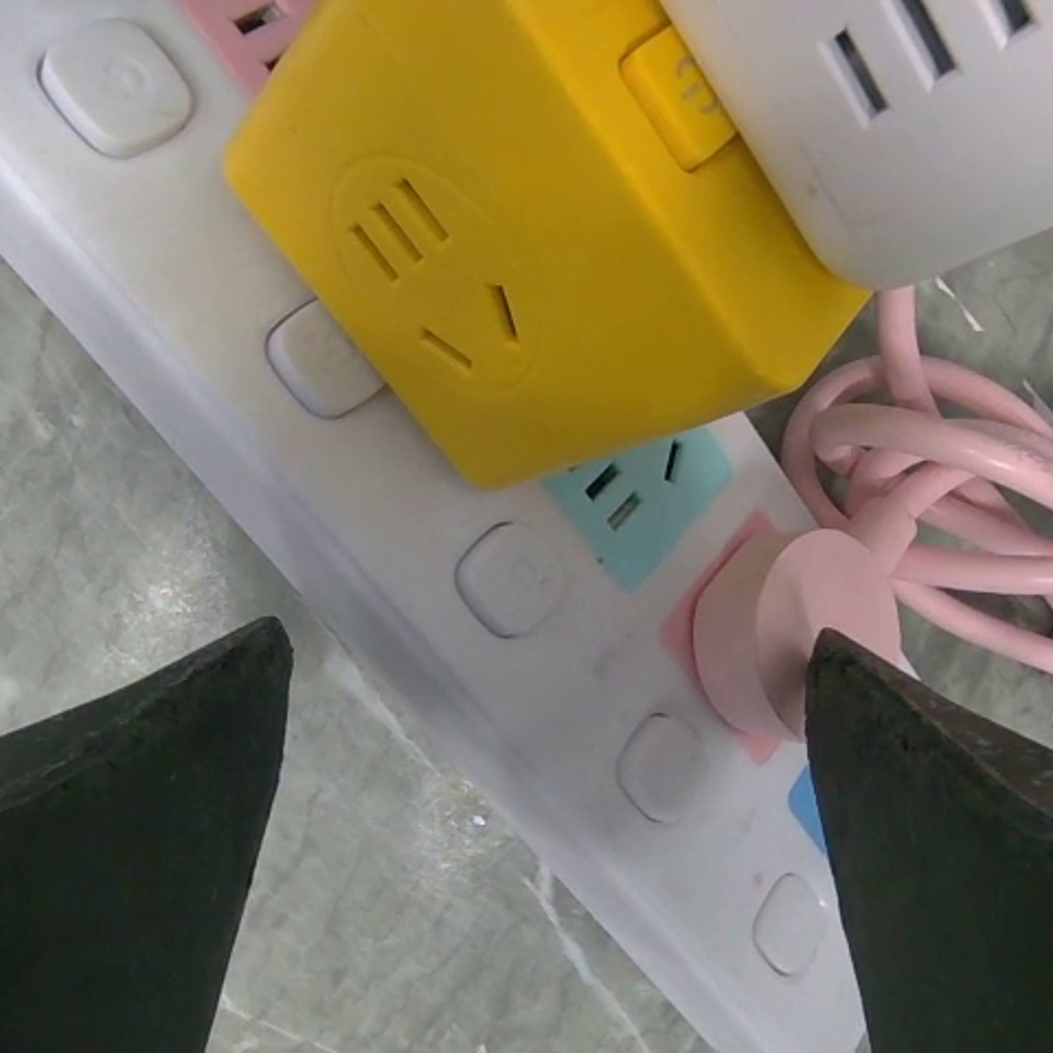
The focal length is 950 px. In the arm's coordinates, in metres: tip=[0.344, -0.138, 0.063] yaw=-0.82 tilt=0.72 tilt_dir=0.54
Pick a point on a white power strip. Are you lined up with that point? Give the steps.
White power strip: at (571, 718)
Where the gripper would land if lowered vertically: (546, 643)
Offset right in the picture ≈ 0.002 m
Offset up in the picture ≈ -0.011 m
Picture right, in the arm's axes = (cos(yaw), sin(yaw)) = (cos(-0.82), sin(-0.82)) = (0.682, -0.731)
Picture up, in the arm's axes = (-sin(yaw), cos(yaw)) = (0.731, 0.682)
Move = offset right × picture right + offset up × picture up = 0.002 × (0.682, -0.731) + (-0.011) × (0.731, 0.682) = (-0.007, -0.009) m
Target = tip + move = (0.344, -0.138) + (-0.007, -0.009) = (0.337, -0.147) m
Distance to move = √((-0.007)² + (-0.009)²) = 0.011 m
Lined up (within 0.02 m)? 0.011 < 0.02, so yes
